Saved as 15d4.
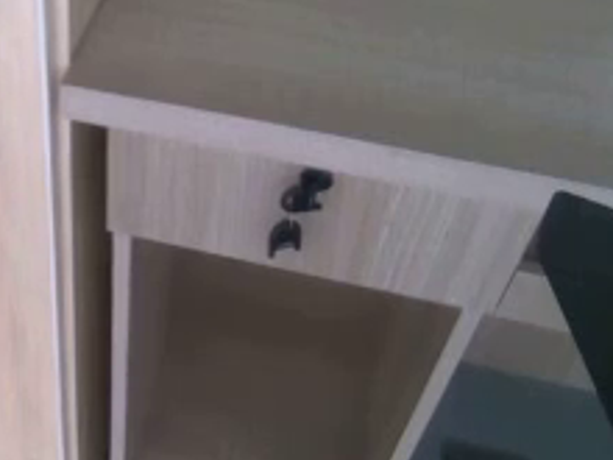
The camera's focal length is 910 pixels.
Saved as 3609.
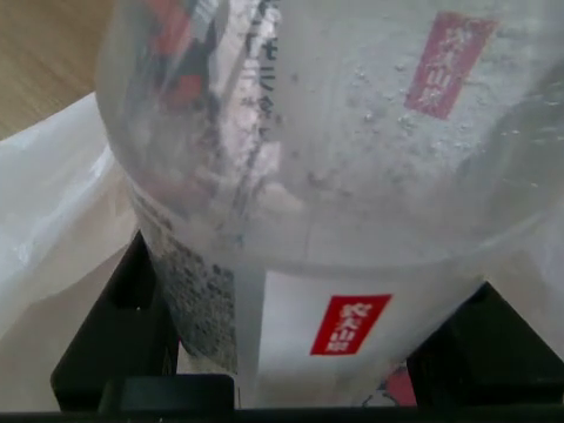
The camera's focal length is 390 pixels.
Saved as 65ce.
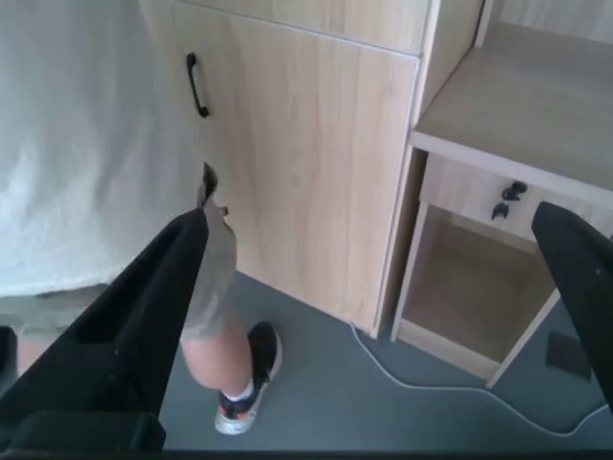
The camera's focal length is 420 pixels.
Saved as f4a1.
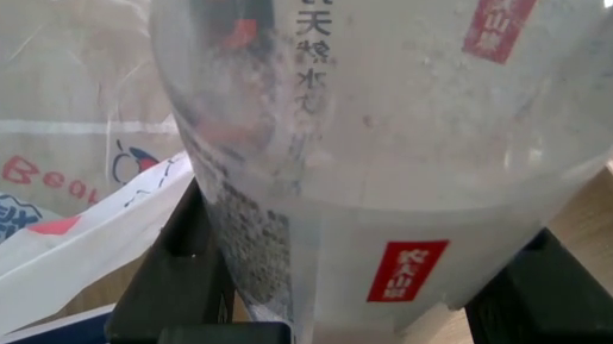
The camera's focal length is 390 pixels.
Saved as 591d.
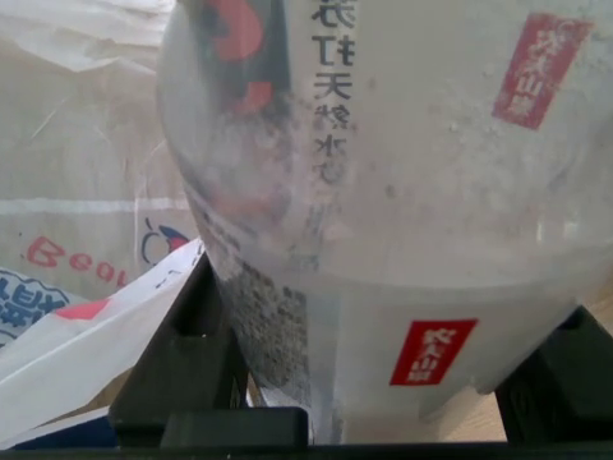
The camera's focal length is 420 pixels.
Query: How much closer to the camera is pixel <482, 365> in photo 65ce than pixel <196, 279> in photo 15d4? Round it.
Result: 0.18m
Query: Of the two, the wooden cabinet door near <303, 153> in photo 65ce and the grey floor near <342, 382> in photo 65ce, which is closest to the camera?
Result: The wooden cabinet door
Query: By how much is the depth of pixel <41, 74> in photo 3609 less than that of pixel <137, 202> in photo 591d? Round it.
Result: 0.06m
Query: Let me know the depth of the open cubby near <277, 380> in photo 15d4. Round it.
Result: ~1.06m
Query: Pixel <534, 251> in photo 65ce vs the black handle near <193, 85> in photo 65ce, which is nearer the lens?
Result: The black handle near <193, 85> in photo 65ce
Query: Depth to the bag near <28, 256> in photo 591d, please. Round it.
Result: ~0.23m
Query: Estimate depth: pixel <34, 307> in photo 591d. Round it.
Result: ~0.21m
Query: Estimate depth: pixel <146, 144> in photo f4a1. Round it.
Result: ~0.29m
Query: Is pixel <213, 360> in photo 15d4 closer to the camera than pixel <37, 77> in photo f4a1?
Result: No
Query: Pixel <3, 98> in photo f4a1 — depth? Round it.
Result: ~0.23m
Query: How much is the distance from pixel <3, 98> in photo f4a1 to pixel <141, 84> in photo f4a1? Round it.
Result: ~0.09m
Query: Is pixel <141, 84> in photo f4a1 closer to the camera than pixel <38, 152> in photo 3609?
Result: No
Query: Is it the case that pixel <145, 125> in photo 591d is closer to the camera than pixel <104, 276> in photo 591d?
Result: No
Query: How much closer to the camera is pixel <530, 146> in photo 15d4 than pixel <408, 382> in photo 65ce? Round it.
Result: 0.41m
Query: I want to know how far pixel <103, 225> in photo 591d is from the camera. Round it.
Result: ~0.26m
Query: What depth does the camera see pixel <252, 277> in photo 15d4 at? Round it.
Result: ~1.14m
